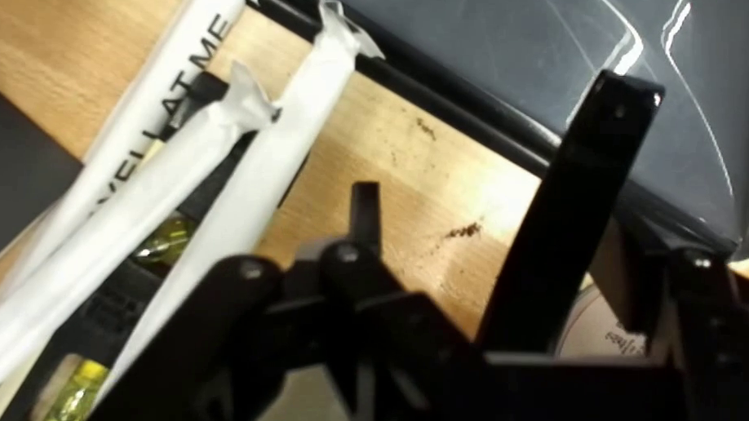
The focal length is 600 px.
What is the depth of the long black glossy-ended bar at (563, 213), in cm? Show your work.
Real span ≈ 1.7 cm
Opposite edges: (533, 200), (604, 231)
Apparent span = √((604 - 533)² + (231 - 200)²) = 77 px
Depth = focal length × real span / apparent span = 600 × 1.7 / 77 = 13.2 cm
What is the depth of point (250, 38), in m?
0.197
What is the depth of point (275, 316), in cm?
11.0
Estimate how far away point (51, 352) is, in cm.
17.1
